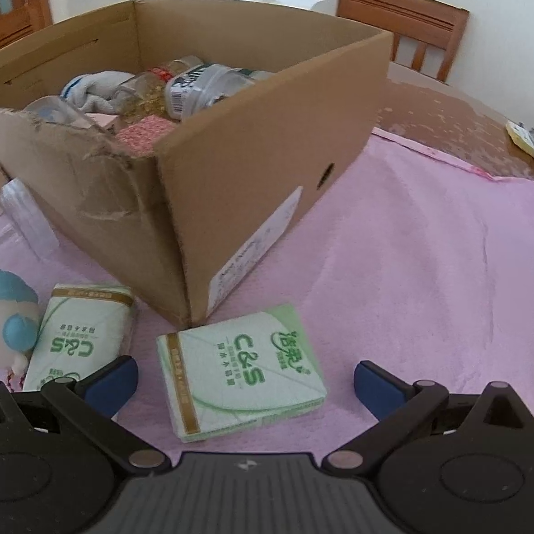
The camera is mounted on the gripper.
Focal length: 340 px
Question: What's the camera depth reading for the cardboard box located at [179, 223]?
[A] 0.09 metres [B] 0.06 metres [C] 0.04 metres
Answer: A

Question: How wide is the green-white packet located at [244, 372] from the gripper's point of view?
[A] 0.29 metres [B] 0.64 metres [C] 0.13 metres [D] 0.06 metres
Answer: D

